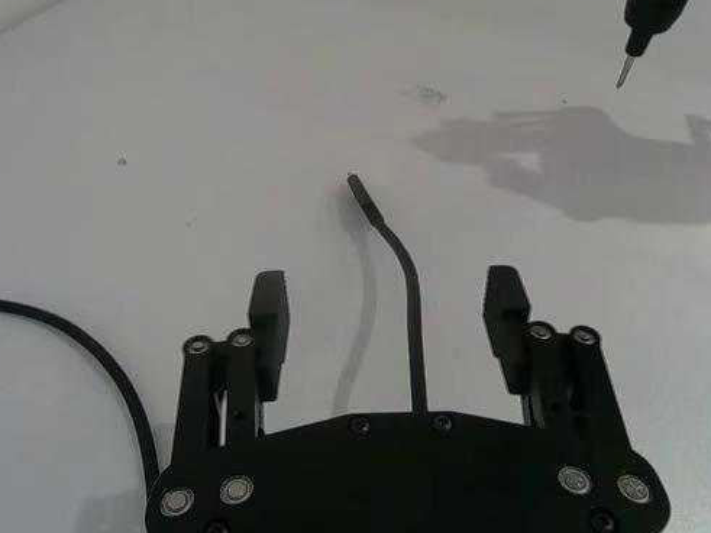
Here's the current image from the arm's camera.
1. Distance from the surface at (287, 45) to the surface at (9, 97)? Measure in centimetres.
18.4 centimetres
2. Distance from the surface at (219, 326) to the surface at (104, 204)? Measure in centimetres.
10.5 centimetres
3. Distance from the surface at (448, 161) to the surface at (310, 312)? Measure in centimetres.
12.8 centimetres
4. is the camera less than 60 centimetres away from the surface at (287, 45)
Yep
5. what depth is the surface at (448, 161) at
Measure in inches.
12.8 inches
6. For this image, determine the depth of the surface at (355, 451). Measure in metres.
0.110 metres
